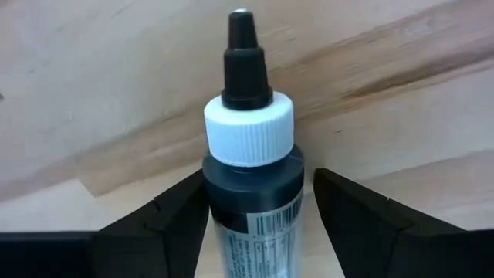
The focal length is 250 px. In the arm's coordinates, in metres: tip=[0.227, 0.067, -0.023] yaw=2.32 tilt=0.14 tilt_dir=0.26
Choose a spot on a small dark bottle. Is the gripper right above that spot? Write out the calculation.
Small dark bottle: at (252, 163)
Where the gripper would land: (270, 180)
Error right in the image ≈ -0.007 m
Error up in the image ≈ 0.028 m
Image right, in the arm's axes = (cos(yaw), sin(yaw)) = (cos(2.32), sin(2.32)) = (-0.681, 0.732)
Image up, in the arm's axes = (-sin(yaw), cos(yaw)) = (-0.732, -0.681)
Move = error right × image right + error up × image up = -0.007 × (-0.681, 0.732) + 0.028 × (-0.732, -0.681) = (-0.016, -0.024) m
Target = tip + move = (0.227, 0.067) + (-0.016, -0.024) = (0.211, 0.043) m
Distance to move = √((-0.016)² + (-0.024)²) = 0.029 m
Lined up (within 0.02 m)? 0.029 ≥ 0.02, so no
